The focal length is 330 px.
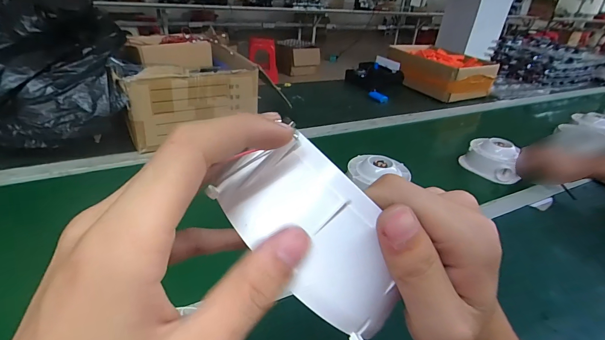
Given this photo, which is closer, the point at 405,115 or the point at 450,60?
the point at 405,115

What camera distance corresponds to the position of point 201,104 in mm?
726

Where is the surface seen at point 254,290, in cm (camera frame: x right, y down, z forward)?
(-1.7, 4.3, 11.5)

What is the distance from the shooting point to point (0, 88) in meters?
0.577

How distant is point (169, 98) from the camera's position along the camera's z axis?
27.07 inches

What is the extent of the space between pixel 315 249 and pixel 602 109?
2.037 m

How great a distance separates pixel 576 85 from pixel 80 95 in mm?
1823

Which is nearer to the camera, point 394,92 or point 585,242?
point 585,242

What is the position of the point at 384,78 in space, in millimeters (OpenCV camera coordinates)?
(320, -358, 1273)

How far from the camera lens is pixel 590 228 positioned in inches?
24.85

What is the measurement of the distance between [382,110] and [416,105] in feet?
0.686

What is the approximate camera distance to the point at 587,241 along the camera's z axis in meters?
0.608

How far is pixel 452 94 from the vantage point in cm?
116.2

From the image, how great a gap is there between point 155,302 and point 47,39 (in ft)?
2.462

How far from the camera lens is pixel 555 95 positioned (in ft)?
4.589

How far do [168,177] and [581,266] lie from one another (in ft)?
2.231

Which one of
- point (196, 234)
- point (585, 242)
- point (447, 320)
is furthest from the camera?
point (585, 242)

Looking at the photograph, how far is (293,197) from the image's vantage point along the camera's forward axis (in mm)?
141

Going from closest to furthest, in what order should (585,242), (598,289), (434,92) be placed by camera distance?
(598,289), (585,242), (434,92)

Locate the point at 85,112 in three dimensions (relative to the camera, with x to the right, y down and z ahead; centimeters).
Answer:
(-41.5, -11.0, 62.2)

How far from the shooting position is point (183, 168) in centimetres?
10.6

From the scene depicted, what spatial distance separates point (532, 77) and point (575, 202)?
95.7 cm

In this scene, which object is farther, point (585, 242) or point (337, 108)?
point (337, 108)
